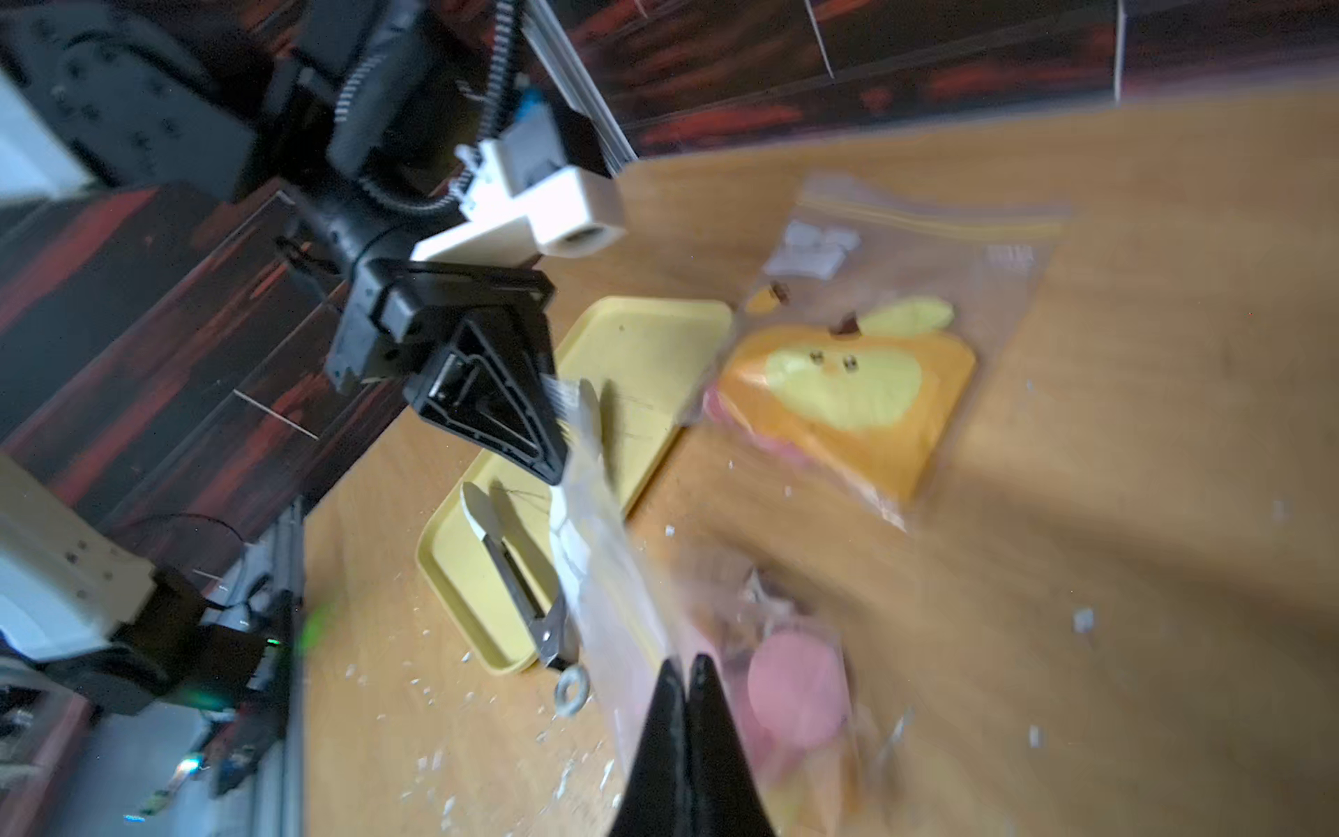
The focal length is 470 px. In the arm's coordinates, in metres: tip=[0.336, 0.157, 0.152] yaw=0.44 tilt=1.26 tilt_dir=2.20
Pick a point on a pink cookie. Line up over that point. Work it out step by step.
Pink cookie: at (797, 675)
Spot straight below the gripper: (857, 779)
Error right in the picture ≈ -0.016 m
Error up in the picture ≈ 0.035 m
Picture right, in the arm's axes = (cos(yaw), sin(yaw)) = (cos(0.44), sin(0.44)) = (0.905, 0.426)
Picture up, in the arm's axes = (-sin(yaw), cos(yaw)) = (-0.426, 0.905)
Move = error right × picture right + error up × picture up = -0.016 × (0.905, 0.426) + 0.035 × (-0.426, 0.905) = (-0.029, 0.025) m
New position = tip + move = (0.336, 0.157) + (-0.029, 0.025) = (0.307, 0.182) m
Distance to move = √((-0.029)² + 0.025²) = 0.038 m
Lined up to begin with (within 0.02 m)? 0.038 ≥ 0.02, so no
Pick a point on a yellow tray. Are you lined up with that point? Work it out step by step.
Yellow tray: at (639, 344)
Spot straight below the gripper: (857, 779)
Error right in the picture ≈ -0.123 m
Error up in the picture ≈ 0.318 m
Picture right, in the arm's axes = (cos(yaw), sin(yaw)) = (cos(0.44), sin(0.44)) = (0.905, 0.426)
Picture up, in the arm's axes = (-sin(yaw), cos(yaw)) = (-0.426, 0.905)
Move = error right × picture right + error up × picture up = -0.123 × (0.905, 0.426) + 0.318 × (-0.426, 0.905) = (-0.247, 0.235) m
New position = tip + move = (0.336, 0.157) + (-0.247, 0.235) = (0.089, 0.392) m
Distance to move = √((-0.247)² + 0.235²) = 0.341 m
Lined up (within 0.02 m)? 0.341 ≥ 0.02, so no
